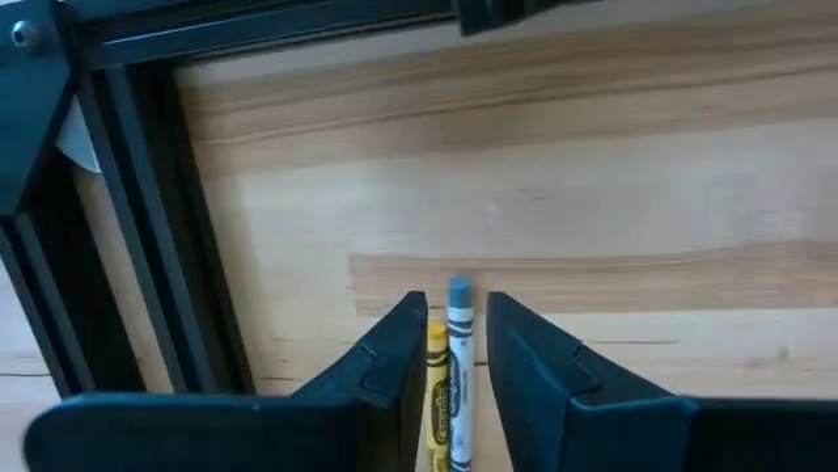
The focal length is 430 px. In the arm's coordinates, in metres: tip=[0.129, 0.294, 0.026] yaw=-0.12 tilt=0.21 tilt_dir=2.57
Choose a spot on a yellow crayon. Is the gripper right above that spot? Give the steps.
Yellow crayon: pixel (437, 332)
Spot straight below the gripper: (471, 269)
Gap right in the picture ≈ -0.011 m
Gap up in the picture ≈ -0.023 m
Picture right, in the arm's axes = (cos(yaw), sin(yaw)) = (cos(-0.12), sin(-0.12)) = (0.993, -0.120)
Picture up, in the arm's axes = (-sin(yaw), cos(yaw)) = (0.120, 0.993)
Move = gap right × picture right + gap up × picture up = -0.011 × (0.993, -0.120) + (-0.023) × (0.120, 0.993) = (-0.014, -0.022) m
Target = tip + move = (0.129, 0.294) + (-0.014, -0.022) = (0.115, 0.272) m
Distance to move = √((-0.014)² + (-0.022)²) = 0.026 m
Lined up (within 0.02 m)? 0.026 ≥ 0.02, so no
